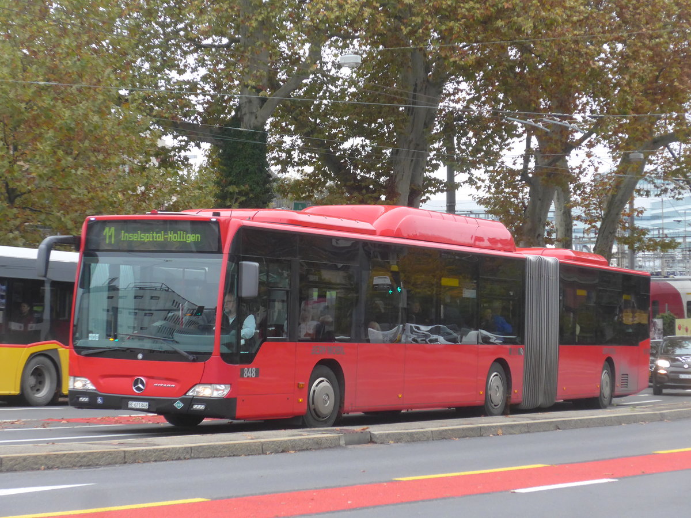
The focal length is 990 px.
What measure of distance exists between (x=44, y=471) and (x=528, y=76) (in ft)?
76.7

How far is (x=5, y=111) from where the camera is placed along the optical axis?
77.0ft

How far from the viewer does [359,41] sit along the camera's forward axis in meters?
28.8

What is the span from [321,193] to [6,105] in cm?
1486

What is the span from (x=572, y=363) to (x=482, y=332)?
3696 mm

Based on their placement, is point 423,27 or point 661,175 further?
point 661,175

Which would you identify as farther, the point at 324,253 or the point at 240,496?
the point at 324,253

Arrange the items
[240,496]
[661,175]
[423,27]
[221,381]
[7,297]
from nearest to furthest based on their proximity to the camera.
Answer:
[240,496] → [221,381] → [7,297] → [423,27] → [661,175]

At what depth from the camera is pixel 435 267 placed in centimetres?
1666

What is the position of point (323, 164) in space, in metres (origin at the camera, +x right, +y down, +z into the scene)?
(-0.78, -3.31, 34.50)

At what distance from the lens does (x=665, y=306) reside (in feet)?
176

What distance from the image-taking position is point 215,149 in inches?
1325

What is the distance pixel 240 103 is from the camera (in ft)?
101

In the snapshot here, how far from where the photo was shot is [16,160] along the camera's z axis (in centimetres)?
2389

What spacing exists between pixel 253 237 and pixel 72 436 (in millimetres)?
3416

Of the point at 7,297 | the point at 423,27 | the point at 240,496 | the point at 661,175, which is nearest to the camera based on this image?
the point at 240,496

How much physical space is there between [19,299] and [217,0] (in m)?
12.8

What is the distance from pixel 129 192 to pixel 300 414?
561 inches

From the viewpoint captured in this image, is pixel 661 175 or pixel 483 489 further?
pixel 661 175

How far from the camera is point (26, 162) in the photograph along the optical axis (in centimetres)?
2383

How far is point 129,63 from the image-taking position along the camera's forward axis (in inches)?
1118

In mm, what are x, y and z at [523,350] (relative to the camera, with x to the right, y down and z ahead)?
(3458, 1771, 19141)

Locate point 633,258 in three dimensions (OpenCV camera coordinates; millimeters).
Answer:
(13960, -42, 47875)
